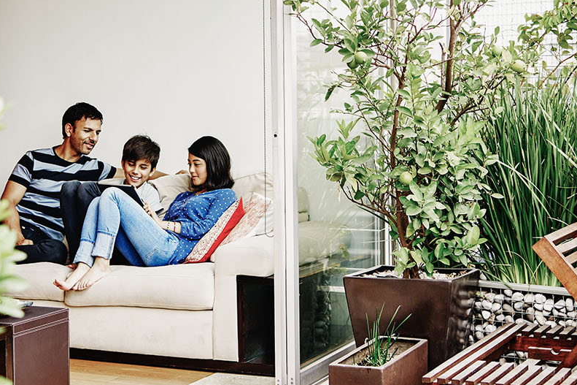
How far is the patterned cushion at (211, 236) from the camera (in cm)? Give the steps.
Opposite edges: (241, 199), (186, 263)
Physical span ≈ 42.3 cm
Apparent span = √((241 − 186)² + (263 − 199)²) = 84 px
Focal length ≈ 910 px
Distance from the camera = focal length × physical span ÷ apparent span = 910 × 42.3 ÷ 84 = 458.2 cm
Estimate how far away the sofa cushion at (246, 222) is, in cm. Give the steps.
Opposite edges: (257, 193), (223, 244)
Physical span ≈ 30.6 cm
Apparent span = √((257 − 223)² + (244 − 193)²) = 61 px
Distance from the camera = focal length × physical span ÷ apparent span = 910 × 30.6 ÷ 61 = 456.5 cm
